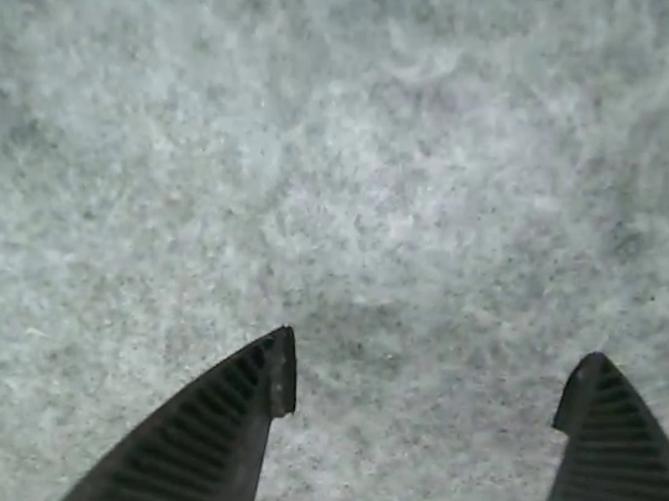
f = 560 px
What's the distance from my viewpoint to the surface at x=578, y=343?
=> Close to 12.8 centimeters.
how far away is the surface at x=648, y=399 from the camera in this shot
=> Roughly 13.5 centimeters from the viewpoint.
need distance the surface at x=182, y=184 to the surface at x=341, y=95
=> Looks like 3.6 centimeters.
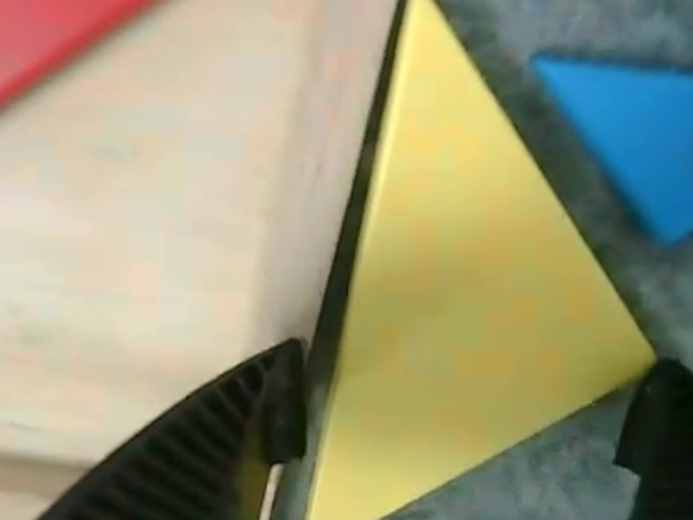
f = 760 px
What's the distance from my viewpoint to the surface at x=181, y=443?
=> Close to 9.7 centimeters.
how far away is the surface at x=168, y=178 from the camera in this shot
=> Roughly 11.6 centimeters from the viewpoint.
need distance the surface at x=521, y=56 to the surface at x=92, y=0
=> Looks like 6.0 centimeters.
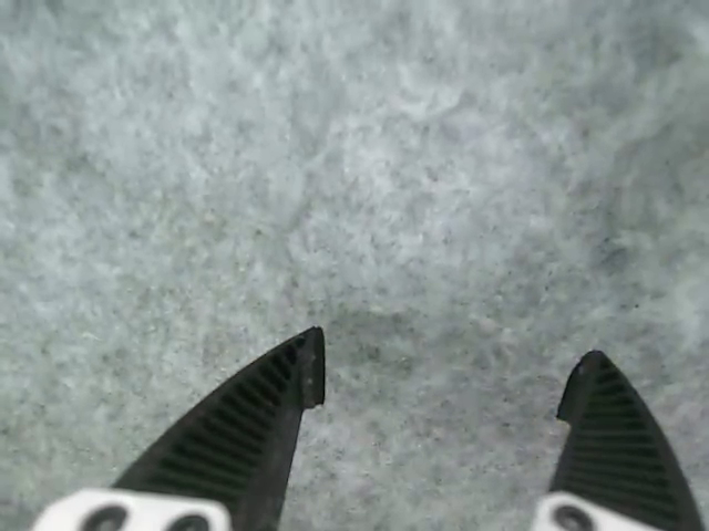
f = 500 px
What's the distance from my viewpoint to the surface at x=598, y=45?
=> Close to 10.6 centimeters.
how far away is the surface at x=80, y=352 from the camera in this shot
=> Roughly 12.2 centimeters from the viewpoint.
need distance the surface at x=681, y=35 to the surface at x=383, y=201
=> Looks like 7.2 centimeters.
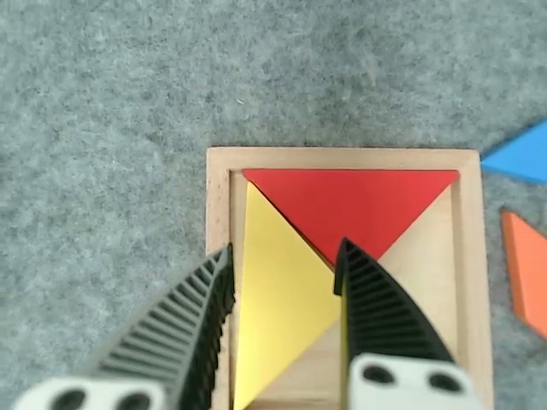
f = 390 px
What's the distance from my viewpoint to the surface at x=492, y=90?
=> Close to 18.9 centimeters.
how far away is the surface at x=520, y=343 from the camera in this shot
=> Roughly 17.9 centimeters from the viewpoint.
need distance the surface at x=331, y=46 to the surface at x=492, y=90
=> Looks like 8.2 centimeters.
